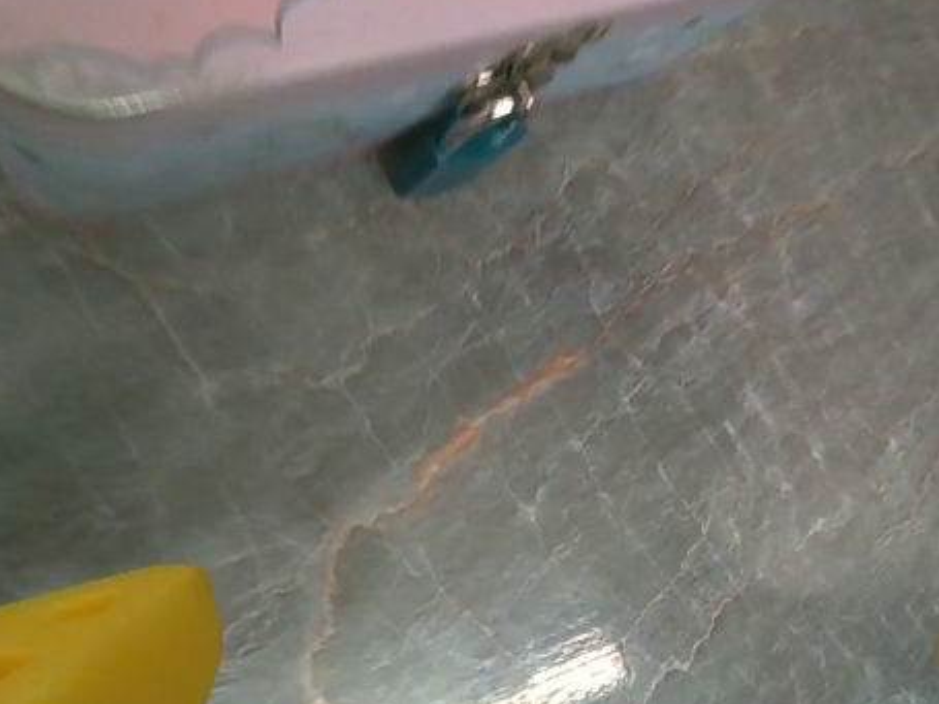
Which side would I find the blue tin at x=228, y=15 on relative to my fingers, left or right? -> left
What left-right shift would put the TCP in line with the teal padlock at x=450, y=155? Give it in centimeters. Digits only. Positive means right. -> -2.7
